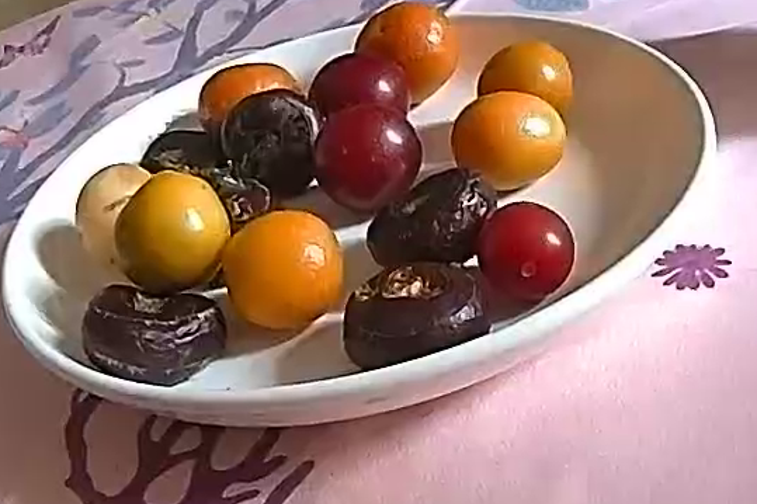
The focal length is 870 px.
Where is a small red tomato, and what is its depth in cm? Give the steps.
Position in the image: (523, 242)
Edges: (478, 254), (573, 254)
Span in pixels = 573 - 478 = 95 px
Real span: about 2.7 cm
Distance = focal length * real span / span in pixels = 870 * 2.7 / 95 = 24.7 cm
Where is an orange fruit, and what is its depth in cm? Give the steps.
Position in the image: (281, 267)
Edges: (283, 209), (283, 332)
Span in pixels = 332 - 209 = 123 px
Real span: about 3.6 cm
Distance = focal length * real span / span in pixels = 870 * 3.6 / 123 = 25.5 cm
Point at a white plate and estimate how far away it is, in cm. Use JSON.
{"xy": [639, 135], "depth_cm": 31.2}
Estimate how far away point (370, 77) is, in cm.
33.4
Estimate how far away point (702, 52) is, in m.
0.400
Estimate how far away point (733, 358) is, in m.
0.238
